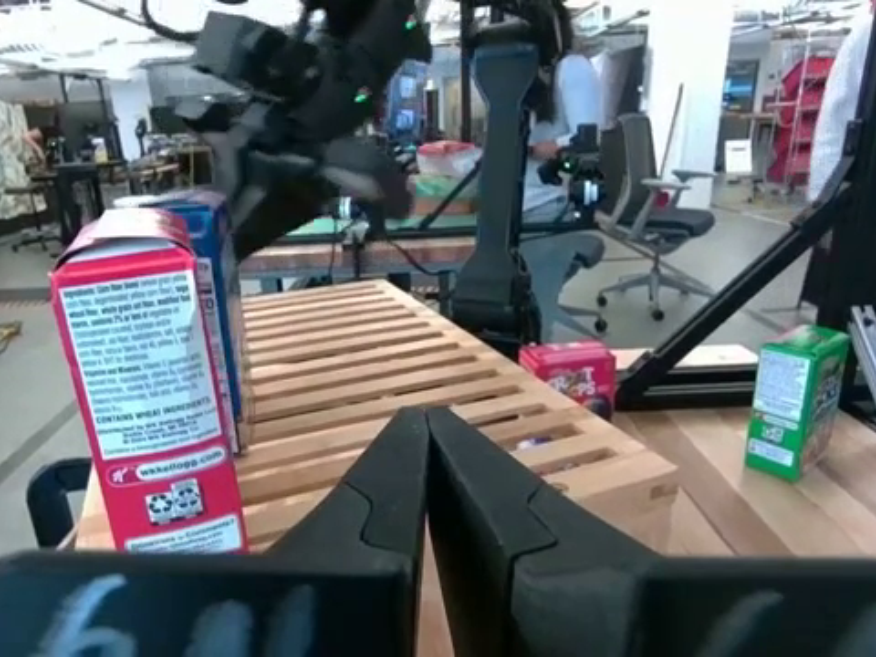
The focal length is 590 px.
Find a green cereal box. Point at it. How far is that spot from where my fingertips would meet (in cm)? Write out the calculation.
Where the fingertips would meet: at (431, 437), depth ~ 11.0 cm
Green cereal box: at (803, 356), depth ~ 48.1 cm
Ahead = object depth - fingertip depth = 48.1 - 11.0 = 37.1 cm
Right of the fingertips ~ 34.1 cm
Down from the fingertips ~ 0.0 cm
Straight-line distance = sqrt(ahead**2 + right**2 + down**2) = sqrt(37.1**2 + 34.1**2 + 0.0**2) = 50.4 cm
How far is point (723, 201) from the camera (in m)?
5.263
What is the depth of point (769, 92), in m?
4.731
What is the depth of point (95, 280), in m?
0.163
